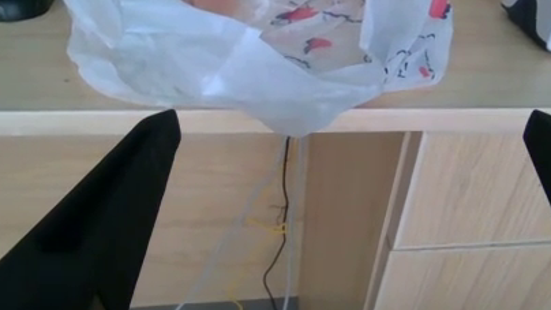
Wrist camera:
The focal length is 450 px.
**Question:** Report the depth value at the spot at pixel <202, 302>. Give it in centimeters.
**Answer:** approximately 124.6 centimeters

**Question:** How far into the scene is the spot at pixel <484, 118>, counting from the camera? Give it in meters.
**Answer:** approximately 0.300 meters

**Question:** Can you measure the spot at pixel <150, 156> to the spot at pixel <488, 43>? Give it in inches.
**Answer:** approximately 14.5 inches

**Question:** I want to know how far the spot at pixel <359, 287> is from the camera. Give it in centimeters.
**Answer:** approximately 50.0 centimeters

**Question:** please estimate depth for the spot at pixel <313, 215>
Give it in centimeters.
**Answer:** approximately 83.5 centimeters

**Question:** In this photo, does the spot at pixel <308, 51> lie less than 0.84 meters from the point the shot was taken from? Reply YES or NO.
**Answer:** YES

